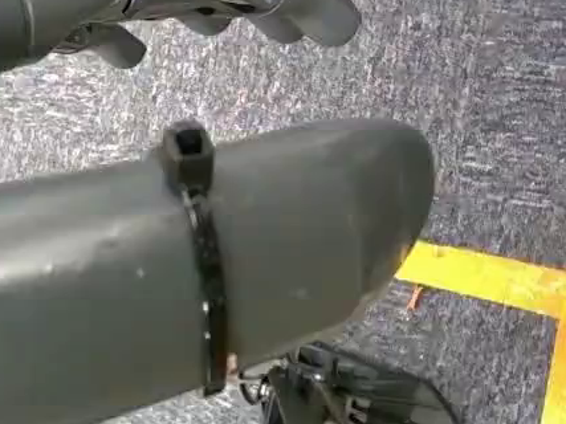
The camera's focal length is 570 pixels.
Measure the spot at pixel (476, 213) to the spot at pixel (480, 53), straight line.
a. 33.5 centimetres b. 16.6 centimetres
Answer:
b
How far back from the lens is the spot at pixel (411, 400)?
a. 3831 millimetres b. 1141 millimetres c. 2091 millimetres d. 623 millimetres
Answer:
d
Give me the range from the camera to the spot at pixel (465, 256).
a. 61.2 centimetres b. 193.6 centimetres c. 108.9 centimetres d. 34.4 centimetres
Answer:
a
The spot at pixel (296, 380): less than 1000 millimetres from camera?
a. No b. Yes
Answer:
b
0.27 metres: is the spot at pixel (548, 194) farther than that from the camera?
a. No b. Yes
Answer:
b
